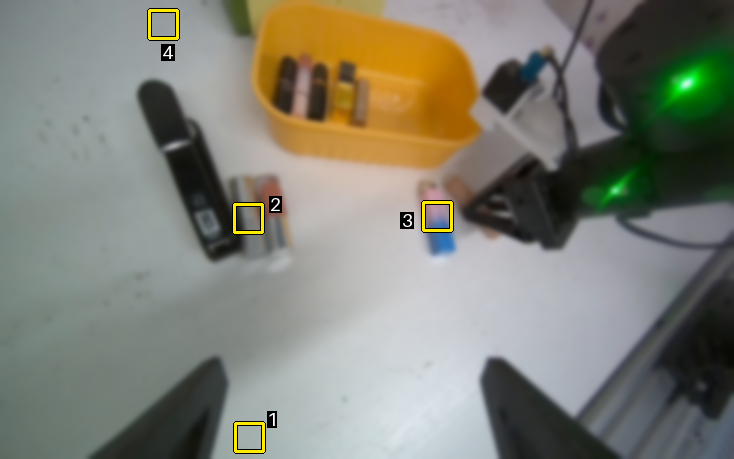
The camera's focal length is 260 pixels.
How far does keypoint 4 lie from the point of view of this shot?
316mm.
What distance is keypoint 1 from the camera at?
Depth: 199mm.
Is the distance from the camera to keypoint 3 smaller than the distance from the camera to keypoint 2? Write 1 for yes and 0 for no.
0
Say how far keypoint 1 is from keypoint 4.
The distance is about 433mm.
